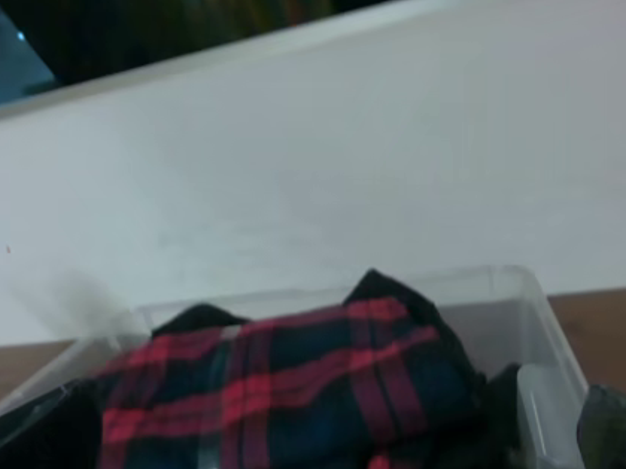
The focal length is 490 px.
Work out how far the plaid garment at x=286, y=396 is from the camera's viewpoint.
It's roughly 10.5 in from the lens.
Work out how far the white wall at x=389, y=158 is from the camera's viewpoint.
It's roughly 22.7 in from the lens.
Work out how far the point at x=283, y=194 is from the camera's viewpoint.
It's roughly 24.6 in from the lens.
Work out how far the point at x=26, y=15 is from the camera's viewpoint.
It's roughly 37.8 in from the lens.
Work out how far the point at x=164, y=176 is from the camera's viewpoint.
It's roughly 26.0 in from the lens.
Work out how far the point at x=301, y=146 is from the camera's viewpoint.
It's roughly 23.6 in from the lens.
